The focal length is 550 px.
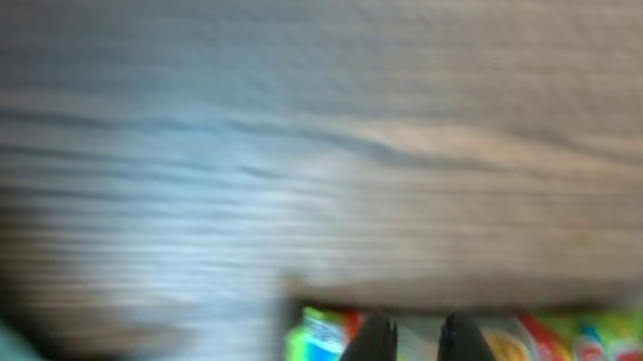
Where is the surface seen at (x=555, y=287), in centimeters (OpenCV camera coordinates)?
(9.4, 4.3, 21.4)

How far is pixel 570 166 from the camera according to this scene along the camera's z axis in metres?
0.169

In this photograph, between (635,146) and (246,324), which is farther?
(246,324)

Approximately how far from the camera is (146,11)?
0.118 m

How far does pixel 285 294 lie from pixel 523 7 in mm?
115

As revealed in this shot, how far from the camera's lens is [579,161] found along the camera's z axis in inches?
6.62

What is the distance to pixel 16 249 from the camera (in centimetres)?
15.4

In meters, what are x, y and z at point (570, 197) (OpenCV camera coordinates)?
(0.085, 0.006, 0.179)

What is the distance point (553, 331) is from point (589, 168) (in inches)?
3.24

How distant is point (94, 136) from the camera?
0.136 meters

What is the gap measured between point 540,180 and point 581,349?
0.088 meters

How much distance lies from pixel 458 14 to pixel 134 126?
80 mm

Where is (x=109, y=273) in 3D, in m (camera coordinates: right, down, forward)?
(-0.057, 0.025, 0.166)

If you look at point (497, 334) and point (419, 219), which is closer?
point (419, 219)

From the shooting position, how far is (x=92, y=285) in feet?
0.549

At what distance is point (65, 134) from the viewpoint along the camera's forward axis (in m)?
0.134

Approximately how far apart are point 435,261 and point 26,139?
12.3 centimetres

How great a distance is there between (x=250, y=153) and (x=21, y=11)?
57mm

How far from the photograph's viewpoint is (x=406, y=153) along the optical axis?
0.154 meters

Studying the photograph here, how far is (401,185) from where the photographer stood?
0.531ft

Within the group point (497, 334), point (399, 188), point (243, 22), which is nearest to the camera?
point (243, 22)

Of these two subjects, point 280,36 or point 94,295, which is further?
point 94,295

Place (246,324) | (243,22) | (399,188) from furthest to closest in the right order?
(246,324), (399,188), (243,22)
